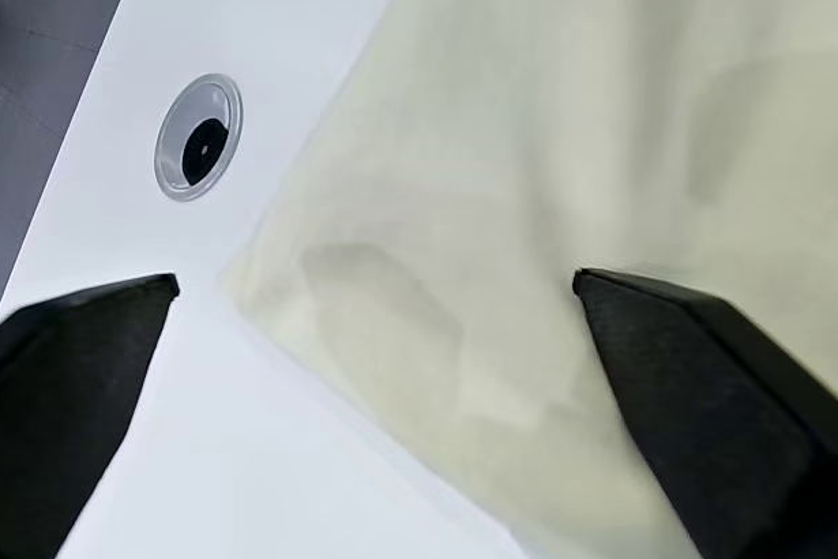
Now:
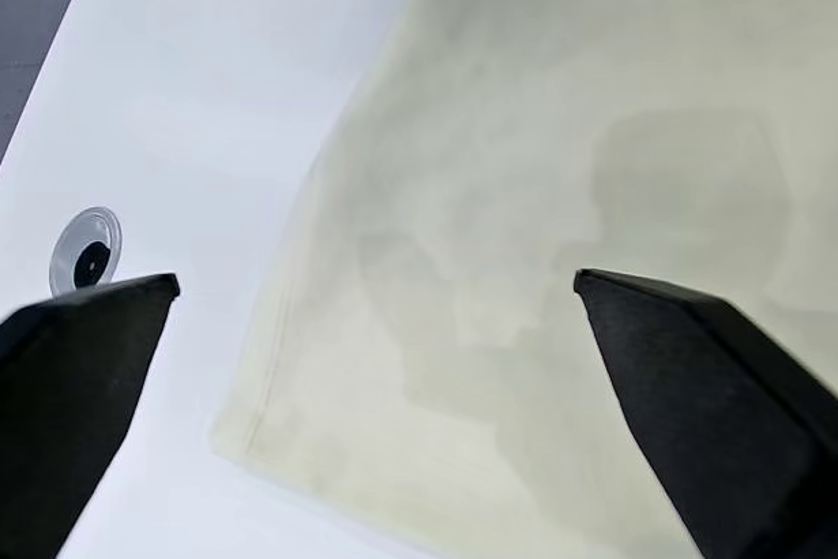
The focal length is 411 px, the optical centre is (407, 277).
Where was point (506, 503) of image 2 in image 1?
out of view
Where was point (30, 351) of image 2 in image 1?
on the gripper
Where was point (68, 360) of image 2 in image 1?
on the gripper
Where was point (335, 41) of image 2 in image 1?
out of view
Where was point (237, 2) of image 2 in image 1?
out of view
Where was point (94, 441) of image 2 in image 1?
on the gripper
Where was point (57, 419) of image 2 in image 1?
on the gripper
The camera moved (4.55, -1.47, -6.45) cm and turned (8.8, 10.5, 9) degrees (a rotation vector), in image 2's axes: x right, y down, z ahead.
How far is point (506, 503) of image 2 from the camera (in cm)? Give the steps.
Same point in image 1: out of view, so can't triangulate
Depth ≈ 14.3 cm
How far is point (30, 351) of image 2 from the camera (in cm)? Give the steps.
Same point in image 1: it moves with the camera, so can't triangulate
Depth ≈ 5.9 cm
